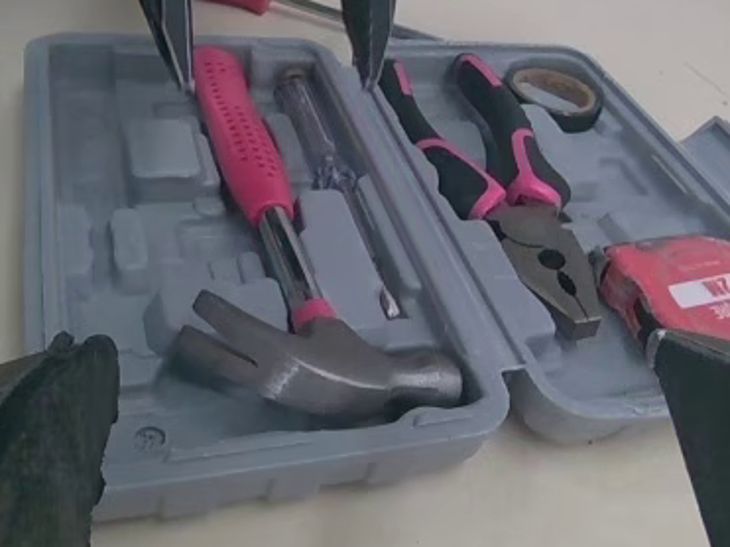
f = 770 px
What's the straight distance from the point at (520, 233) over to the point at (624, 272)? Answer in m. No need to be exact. I get 0.04 metres.
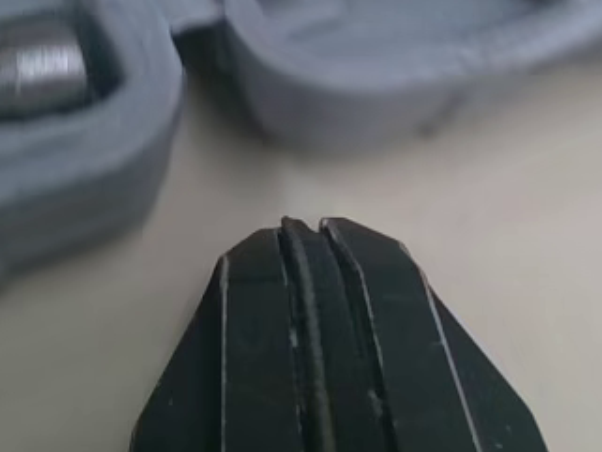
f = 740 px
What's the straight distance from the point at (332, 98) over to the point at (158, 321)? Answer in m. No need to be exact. I get 0.03 metres.
